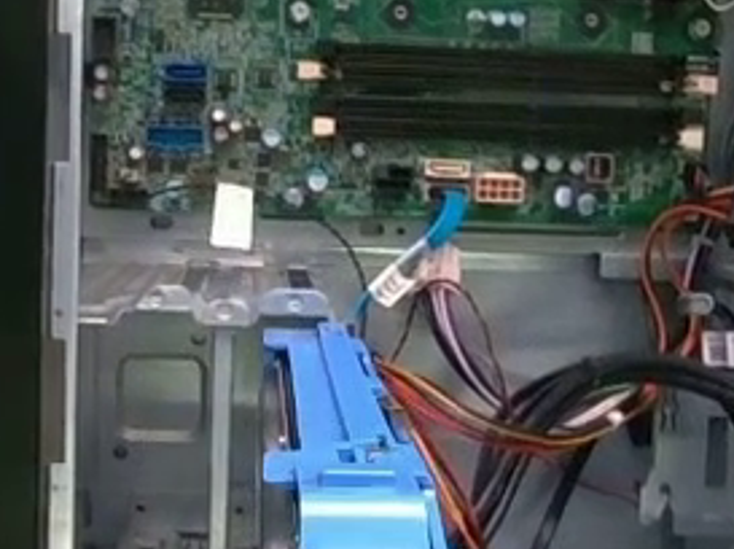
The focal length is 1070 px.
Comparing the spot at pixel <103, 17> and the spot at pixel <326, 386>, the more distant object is the spot at pixel <103, 17>.
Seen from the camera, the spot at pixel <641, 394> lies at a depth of 410mm.
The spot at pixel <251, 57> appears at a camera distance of 411mm.
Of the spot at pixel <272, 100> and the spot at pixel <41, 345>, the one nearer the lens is the spot at pixel <41, 345>.
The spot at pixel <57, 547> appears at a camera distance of 275mm.
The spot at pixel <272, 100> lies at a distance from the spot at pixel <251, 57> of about 19mm.
